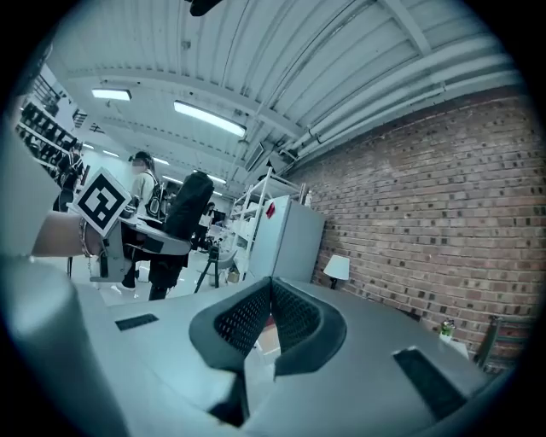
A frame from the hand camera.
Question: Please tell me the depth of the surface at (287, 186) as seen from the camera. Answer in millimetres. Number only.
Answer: 1784

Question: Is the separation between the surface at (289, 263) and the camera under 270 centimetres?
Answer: yes

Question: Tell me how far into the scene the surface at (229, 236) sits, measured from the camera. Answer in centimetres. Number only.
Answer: 270.2

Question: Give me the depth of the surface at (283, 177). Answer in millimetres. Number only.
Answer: 2765

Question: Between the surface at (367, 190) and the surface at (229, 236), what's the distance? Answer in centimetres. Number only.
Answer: 256.4

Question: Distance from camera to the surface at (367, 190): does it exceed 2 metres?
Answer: no

